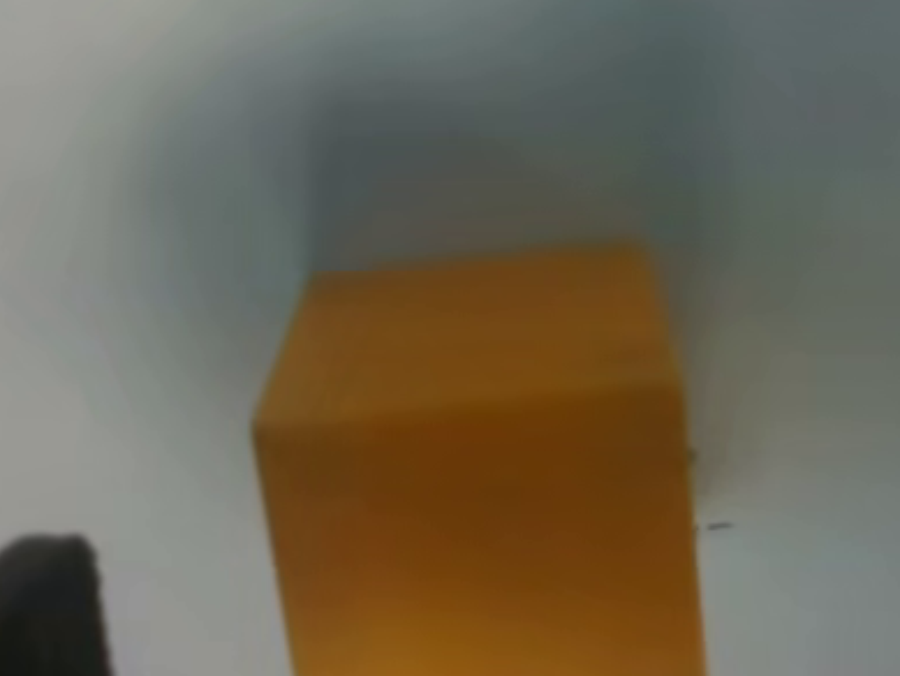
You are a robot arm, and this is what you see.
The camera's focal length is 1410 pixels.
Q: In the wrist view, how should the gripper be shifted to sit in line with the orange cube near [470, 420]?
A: Left 0.007 m and up 0.015 m.
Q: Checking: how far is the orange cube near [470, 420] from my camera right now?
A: 0.116 m.
